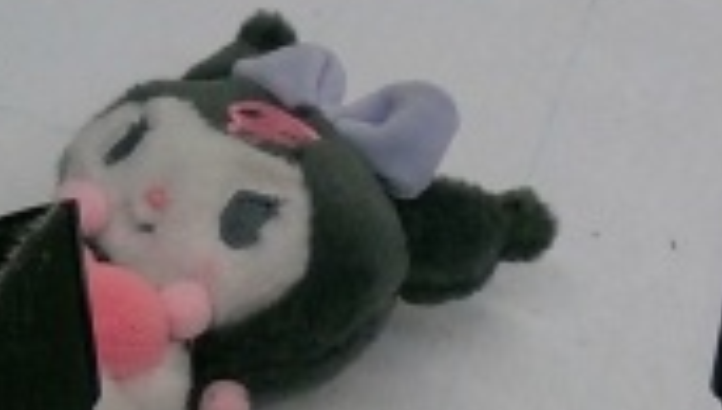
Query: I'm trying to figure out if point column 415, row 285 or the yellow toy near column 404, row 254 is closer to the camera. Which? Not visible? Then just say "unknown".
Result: unknown
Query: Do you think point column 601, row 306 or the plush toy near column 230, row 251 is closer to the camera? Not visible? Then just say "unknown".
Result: The plush toy near column 230, row 251.
